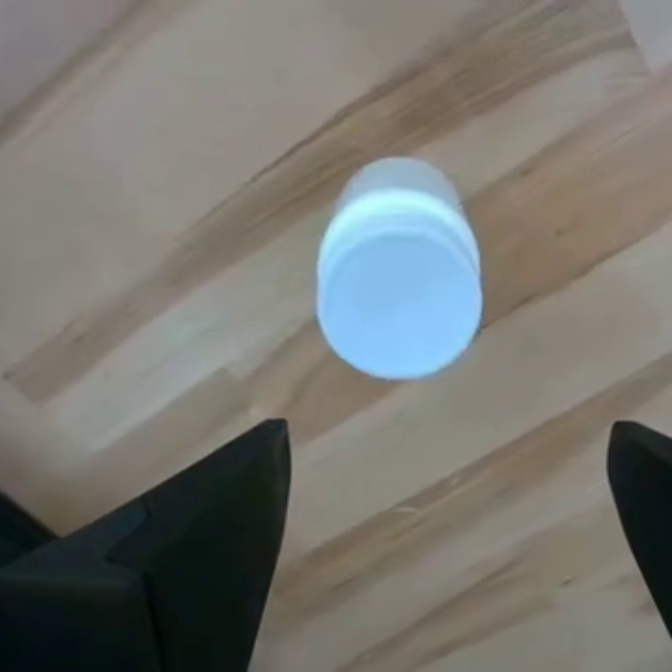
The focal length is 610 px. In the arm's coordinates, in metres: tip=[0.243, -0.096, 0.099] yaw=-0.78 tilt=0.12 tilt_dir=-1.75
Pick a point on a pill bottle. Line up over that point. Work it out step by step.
Pill bottle: pixel (400, 295)
Going straight down, the gripper lands at: (433, 371)
Error right in the picture ≈ -0.007 m
Error up in the picture ≈ 0.018 m
Picture right, in the arm's axes = (cos(yaw), sin(yaw)) = (cos(-0.78), sin(-0.78)) = (0.711, -0.703)
Picture up, in the arm's axes = (-sin(yaw), cos(yaw)) = (0.703, 0.711)
Move = error right × picture right + error up × picture up = -0.007 × (0.711, -0.703) + 0.018 × (0.703, 0.711) = (0.008, 0.018) m
Target = tip + move = (0.243, -0.096) + (0.008, 0.018) = (0.251, -0.078) m
Length of the move = √(0.008² + 0.018²) = 0.01970 m
Already lined up (within 0.02 m)? 0.01970 < 0.02, so yes
